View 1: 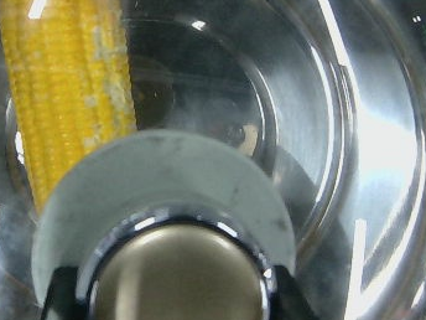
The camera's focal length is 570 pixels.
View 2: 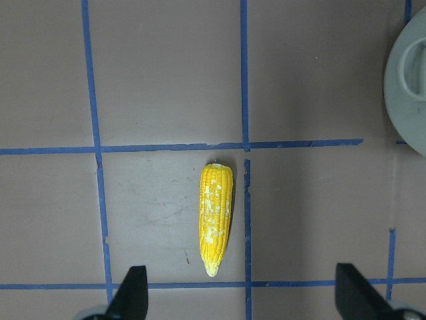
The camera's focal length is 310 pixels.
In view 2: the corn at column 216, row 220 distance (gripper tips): 292 millimetres
